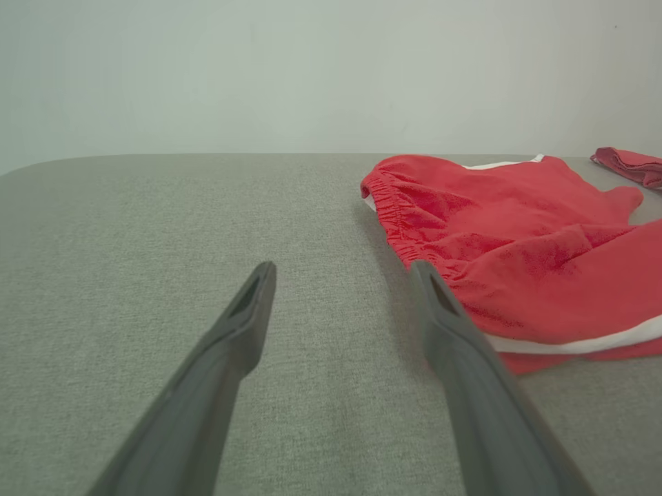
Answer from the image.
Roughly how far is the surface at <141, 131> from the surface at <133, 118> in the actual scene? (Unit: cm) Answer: 2.3
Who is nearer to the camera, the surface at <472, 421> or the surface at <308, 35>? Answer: surface at <472, 421>
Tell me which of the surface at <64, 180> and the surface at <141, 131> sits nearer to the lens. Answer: surface at <64, 180>
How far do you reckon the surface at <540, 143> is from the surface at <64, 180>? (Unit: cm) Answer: 83.3
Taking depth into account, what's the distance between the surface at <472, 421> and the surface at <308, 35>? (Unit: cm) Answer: 61.0
